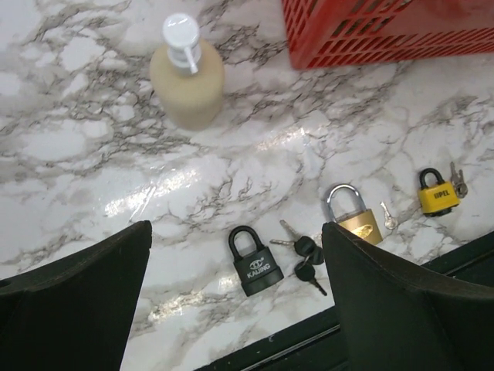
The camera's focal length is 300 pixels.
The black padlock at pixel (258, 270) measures 2.0 in across.
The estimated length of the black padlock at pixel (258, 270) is 3.5 in.
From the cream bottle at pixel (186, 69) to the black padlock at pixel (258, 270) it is 10.1 in.
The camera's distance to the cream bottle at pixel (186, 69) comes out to 10.7 in.
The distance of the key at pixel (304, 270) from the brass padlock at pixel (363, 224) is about 4.2 in.
